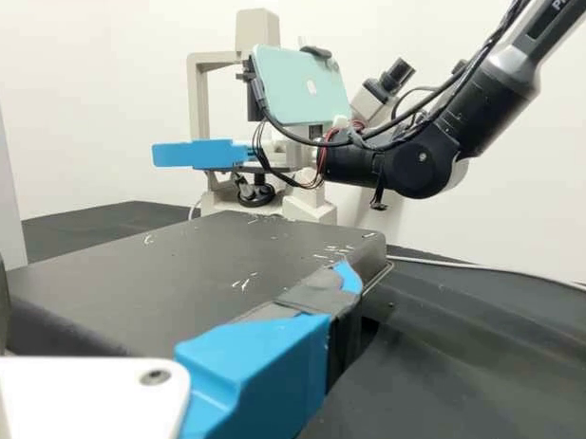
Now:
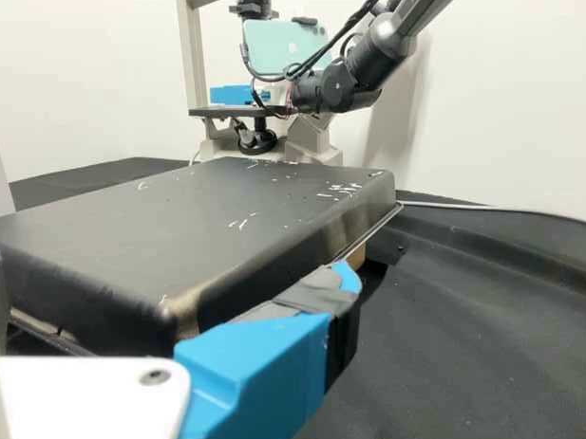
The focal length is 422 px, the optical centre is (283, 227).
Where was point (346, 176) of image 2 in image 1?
[340, 236]
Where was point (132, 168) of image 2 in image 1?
[132, 212]
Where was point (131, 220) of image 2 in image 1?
[140, 276]
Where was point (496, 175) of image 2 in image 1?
[481, 235]
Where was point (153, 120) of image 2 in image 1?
[155, 167]
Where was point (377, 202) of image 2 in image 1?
[370, 262]
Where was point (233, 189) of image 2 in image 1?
[234, 246]
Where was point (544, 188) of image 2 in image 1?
[527, 249]
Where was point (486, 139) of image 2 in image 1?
[472, 201]
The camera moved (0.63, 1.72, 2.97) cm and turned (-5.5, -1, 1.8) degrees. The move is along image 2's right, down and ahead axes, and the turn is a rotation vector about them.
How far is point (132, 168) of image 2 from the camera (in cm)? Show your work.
Match in image 1: (132, 212)
Lens distortion: small
Corrected for the turn = (132, 212) rotated by (5.5, 1, -1.8) degrees = (138, 176)
Disparity in y = 176 - 168 = 8 px, too small to triangulate
Estimated depth: about 110.2 cm
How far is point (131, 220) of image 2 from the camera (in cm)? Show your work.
Match in image 1: (140, 276)
Lens distortion: small
Corrected for the turn = (140, 276) rotated by (5.5, 1, -1.8) degrees = (150, 239)
Disparity in x = 150 - 131 = 19 px
Pixels from centre = 150 - 283 = -133 px
Depth = (focal length * move right - pixels from centre * move ahead) / disparity = (422 * 0.63 - (-133) * 2.97) / 19 = (265.86 - (-395.01)) / 19 = 660.87 / 19 = 34.8 cm
